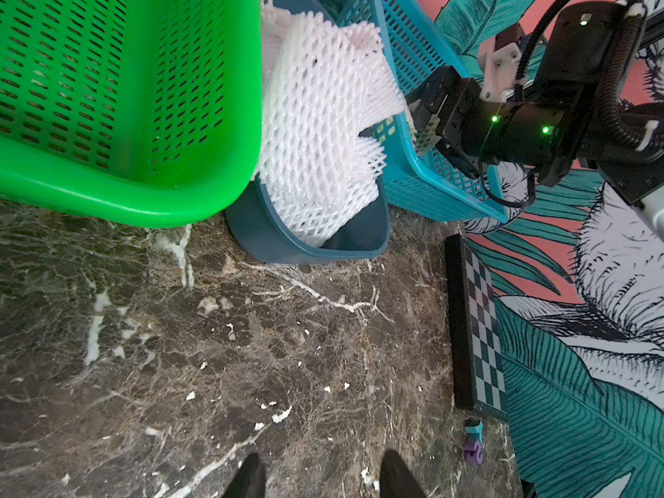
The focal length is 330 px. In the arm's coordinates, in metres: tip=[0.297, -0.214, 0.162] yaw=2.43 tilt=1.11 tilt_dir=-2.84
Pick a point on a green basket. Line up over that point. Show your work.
Green basket: at (86, 106)
Where the gripper would land: (134, 448)
Offset right in the image ≈ -0.069 m
Offset up in the image ≈ 0.186 m
Image right, in the arm's axes = (cos(yaw), sin(yaw)) = (cos(2.43), sin(2.43)) = (-0.757, 0.653)
Image up, in the arm's axes = (-sin(yaw), cos(yaw)) = (-0.653, -0.757)
Move = offset right * image right + offset up * image up = -0.069 * (-0.757, 0.653) + 0.186 * (-0.653, -0.757) = (-0.069, -0.186) m
Target = tip + move = (0.297, -0.214) + (-0.069, -0.186) = (0.228, -0.400) m
Length of the move = sqrt((-0.069)^2 + (-0.186)^2) = 0.198 m
Lined up already (within 0.02 m)? 0.198 >= 0.02, so no
